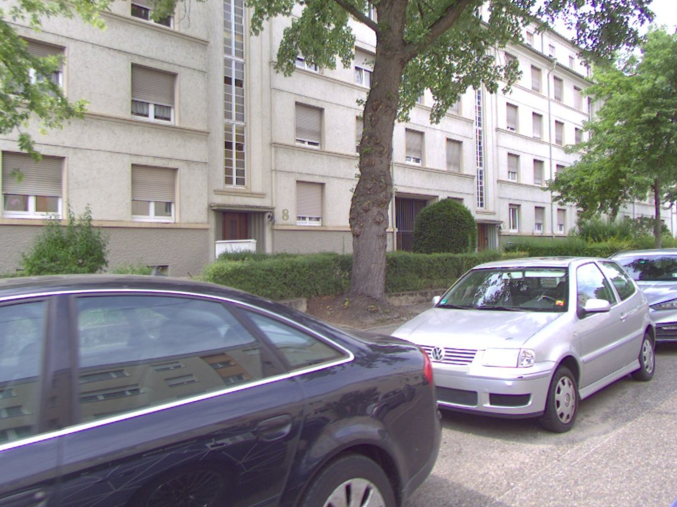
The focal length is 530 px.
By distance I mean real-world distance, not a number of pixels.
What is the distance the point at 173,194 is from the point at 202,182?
1079mm

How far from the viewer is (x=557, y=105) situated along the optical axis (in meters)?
38.0

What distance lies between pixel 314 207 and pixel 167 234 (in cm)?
677

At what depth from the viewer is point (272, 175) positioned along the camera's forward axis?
19.4 m

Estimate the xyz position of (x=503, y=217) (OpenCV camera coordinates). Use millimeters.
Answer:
(9543, -2044, 32280)

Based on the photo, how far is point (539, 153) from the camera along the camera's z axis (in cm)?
3581

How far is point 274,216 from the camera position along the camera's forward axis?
761 inches

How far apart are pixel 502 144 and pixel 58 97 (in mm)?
29312

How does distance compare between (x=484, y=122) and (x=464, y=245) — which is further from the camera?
(x=484, y=122)

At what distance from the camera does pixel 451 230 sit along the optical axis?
17.4m

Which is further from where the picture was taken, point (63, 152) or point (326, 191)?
point (326, 191)

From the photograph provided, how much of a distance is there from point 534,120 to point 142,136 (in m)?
27.7

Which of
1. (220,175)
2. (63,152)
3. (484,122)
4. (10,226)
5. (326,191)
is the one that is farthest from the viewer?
(484,122)

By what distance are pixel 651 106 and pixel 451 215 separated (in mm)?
10480

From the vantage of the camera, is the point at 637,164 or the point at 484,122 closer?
the point at 637,164

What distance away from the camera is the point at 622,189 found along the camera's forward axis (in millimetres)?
25414

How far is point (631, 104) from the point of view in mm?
22576

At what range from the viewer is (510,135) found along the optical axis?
33.0m

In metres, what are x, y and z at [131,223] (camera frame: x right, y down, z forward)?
(-6.18, -0.85, 15.13)

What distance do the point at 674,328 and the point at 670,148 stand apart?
1697cm

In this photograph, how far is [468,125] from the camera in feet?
96.5

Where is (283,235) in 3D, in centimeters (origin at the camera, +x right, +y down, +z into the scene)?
(-208, -64, 1968)

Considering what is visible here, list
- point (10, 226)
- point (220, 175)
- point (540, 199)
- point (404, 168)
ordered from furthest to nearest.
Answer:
point (540, 199) > point (404, 168) > point (220, 175) > point (10, 226)
